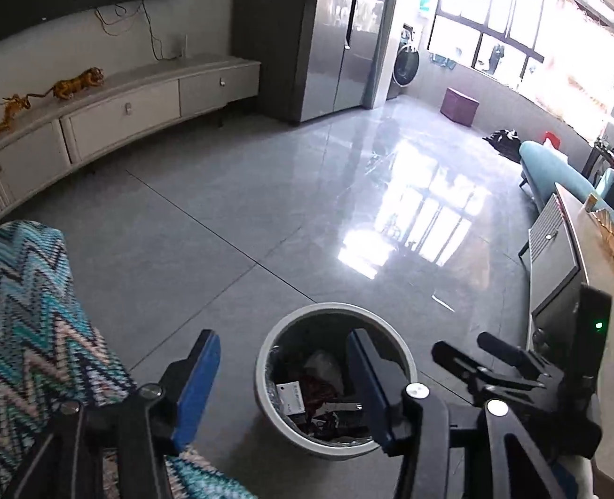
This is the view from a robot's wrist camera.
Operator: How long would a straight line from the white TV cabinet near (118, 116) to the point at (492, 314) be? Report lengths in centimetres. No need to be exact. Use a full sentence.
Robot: Between the white TV cabinet near (118, 116) and the point at (492, 314), the distance is 172 cm.
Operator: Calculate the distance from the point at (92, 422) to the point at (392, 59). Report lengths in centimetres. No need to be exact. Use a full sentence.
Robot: Going straight from the point at (92, 422) to the point at (392, 59) covers 282 cm.
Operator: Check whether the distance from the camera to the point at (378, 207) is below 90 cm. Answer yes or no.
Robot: No
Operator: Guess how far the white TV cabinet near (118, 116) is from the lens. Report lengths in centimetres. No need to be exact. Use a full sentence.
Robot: From the look of it, the white TV cabinet near (118, 116) is 98 cm from the camera.
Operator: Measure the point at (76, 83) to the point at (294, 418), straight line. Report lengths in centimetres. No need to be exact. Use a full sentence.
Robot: In the real scene, the point at (76, 83) and the point at (294, 418) are separated by 146 cm, point to point.
